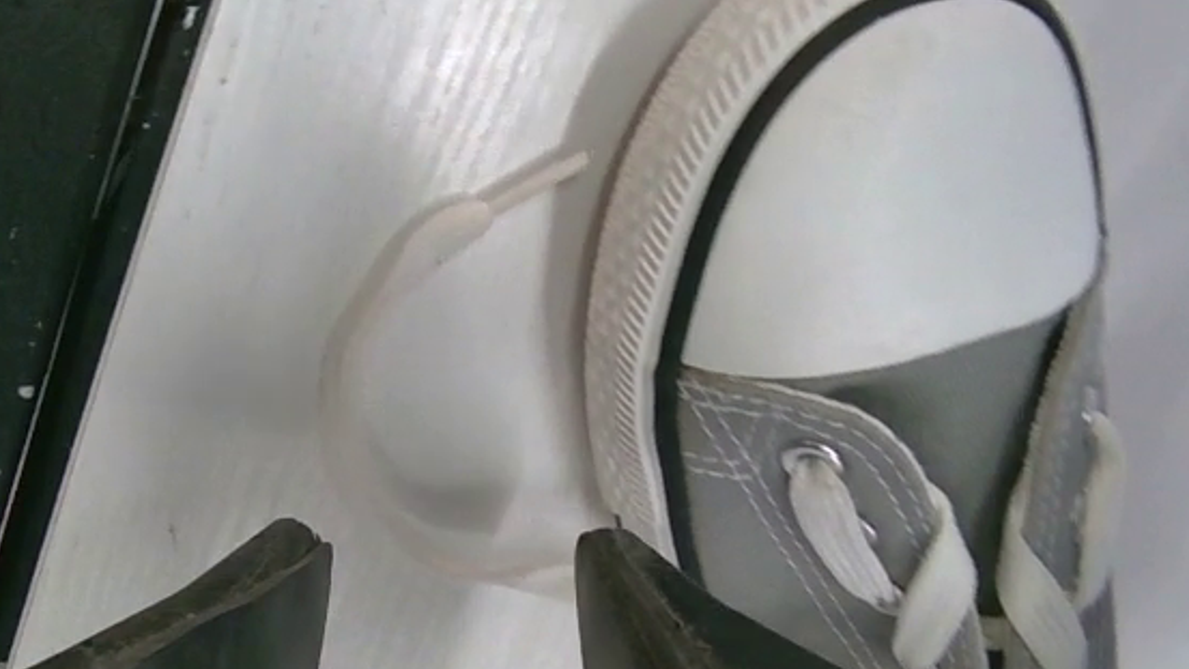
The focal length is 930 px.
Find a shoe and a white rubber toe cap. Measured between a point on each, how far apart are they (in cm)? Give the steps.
Shoe: pixel (861, 450), depth: about 16.1 cm
White rubber toe cap: pixel (904, 244), depth: about 15.4 cm
Gap in the image plane: about 3.5 cm
Depth gap = 16.1 - 15.4 = 0.7 cm
Total distance = sqrt(gap in the image plane^2 + depth gap^2) = sqrt(3.5^2 + 0.7^2) = 3.6 cm
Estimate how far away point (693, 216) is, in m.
0.149
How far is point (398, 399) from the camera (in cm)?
17.0
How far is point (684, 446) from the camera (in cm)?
16.2
